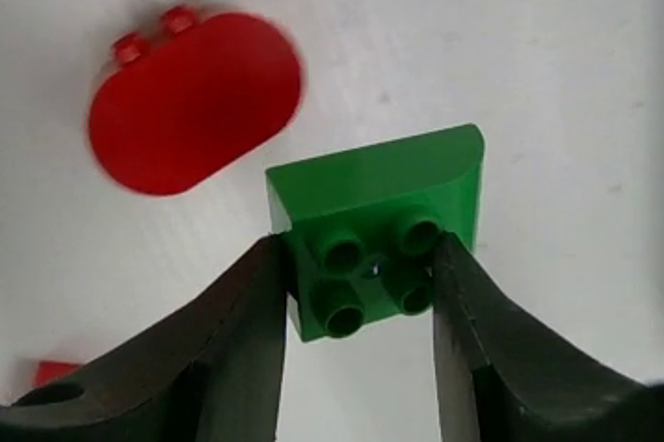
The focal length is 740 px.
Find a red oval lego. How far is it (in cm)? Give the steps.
Location: (216, 90)
Edge pixels: (99, 162), (289, 42)
Apparent size = sqrt((289 - 99)^2 + (162 - 42)^2) = 225 px
Actual size: about 6.1 cm
Distance from the camera = focal length * actual size / apparent size = 740 * 6.1 / 225 = 20.1 cm
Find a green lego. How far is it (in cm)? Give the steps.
Location: (359, 216)
Edge pixels: (369, 148), (406, 314)
Apparent size = sqrt((406 - 369)^2 + (314 - 148)^2) = 170 px
Actual size: about 3.5 cm
Distance from the camera = focal length * actual size / apparent size = 740 * 3.5 / 170 = 15.2 cm
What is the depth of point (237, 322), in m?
0.101
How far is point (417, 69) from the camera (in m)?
0.258
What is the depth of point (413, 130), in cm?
26.4
